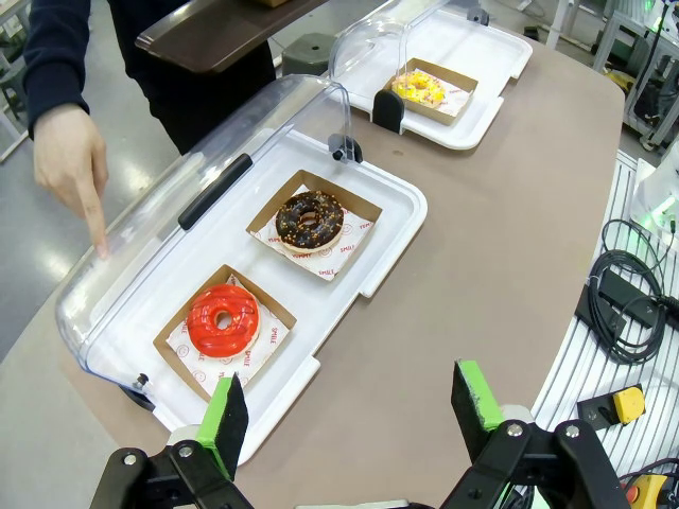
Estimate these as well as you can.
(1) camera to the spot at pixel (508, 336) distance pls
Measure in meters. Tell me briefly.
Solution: Looks like 0.461 metres.
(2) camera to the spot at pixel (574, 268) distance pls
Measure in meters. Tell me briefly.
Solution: Looks like 0.498 metres.
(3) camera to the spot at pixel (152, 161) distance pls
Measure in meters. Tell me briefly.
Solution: Looks like 1.876 metres.
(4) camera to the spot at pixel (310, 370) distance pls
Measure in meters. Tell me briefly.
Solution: Looks like 0.430 metres.
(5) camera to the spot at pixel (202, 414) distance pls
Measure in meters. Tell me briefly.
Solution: Looks like 0.421 metres.
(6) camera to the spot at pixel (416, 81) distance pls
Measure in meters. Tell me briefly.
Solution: Looks like 0.642 metres.
